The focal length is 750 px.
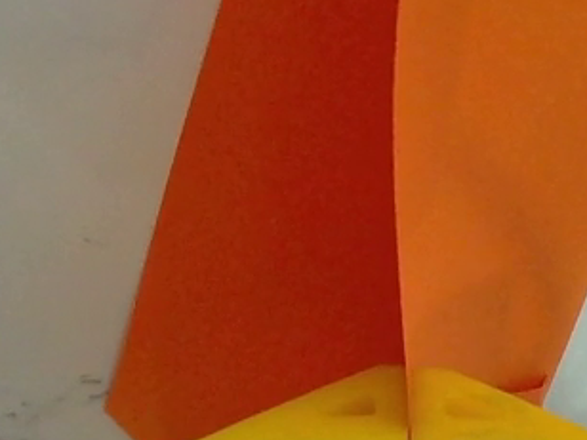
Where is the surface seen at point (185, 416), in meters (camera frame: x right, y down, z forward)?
(-0.014, 0.026, 0.104)

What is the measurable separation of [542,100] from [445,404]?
0.203ft

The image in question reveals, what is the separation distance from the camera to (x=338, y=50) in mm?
93

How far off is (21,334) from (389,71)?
0.180 ft

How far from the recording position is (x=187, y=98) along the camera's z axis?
0.089 m

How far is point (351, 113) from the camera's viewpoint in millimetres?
97

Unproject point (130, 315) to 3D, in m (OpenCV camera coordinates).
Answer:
(-0.020, 0.012, 0.098)

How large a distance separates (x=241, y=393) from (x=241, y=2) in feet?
0.172

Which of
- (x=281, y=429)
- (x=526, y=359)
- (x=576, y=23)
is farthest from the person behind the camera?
(x=526, y=359)

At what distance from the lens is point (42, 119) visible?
0.269ft

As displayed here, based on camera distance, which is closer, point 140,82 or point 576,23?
point 140,82

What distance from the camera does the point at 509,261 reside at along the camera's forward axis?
13.3 centimetres

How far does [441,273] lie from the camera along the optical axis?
123 millimetres

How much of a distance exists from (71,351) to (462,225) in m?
0.061

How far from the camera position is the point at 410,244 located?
11.5cm

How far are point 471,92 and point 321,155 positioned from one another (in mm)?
28

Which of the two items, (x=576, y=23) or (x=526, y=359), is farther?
(x=526, y=359)

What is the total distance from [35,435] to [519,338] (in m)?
0.090

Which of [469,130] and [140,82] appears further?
[469,130]

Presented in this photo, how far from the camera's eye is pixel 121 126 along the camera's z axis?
0.087m

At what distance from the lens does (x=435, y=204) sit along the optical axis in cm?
11.5

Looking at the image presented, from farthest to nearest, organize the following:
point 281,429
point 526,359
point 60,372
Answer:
point 526,359 > point 60,372 > point 281,429

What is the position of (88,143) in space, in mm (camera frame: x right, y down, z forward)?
(-22, -9, 86)
